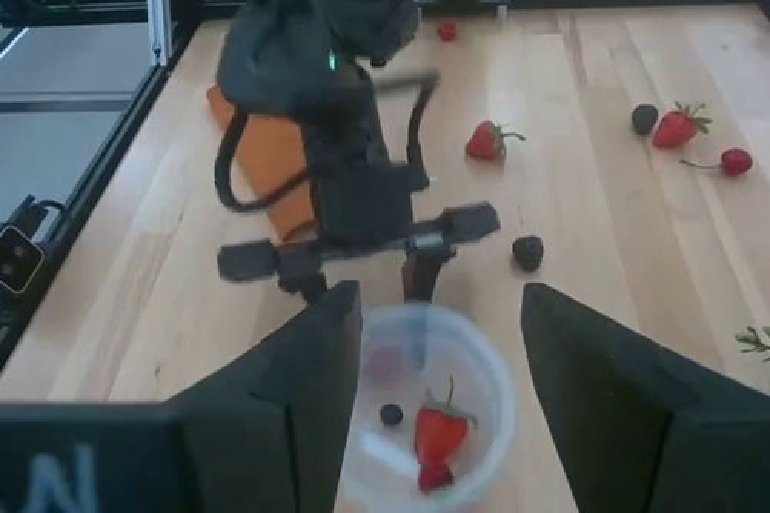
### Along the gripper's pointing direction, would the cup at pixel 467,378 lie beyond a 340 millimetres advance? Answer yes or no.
No

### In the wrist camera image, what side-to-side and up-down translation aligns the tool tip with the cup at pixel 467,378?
Right: 31 millimetres, down: 121 millimetres

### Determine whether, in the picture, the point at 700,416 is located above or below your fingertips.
Below

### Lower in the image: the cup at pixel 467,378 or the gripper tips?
The cup at pixel 467,378

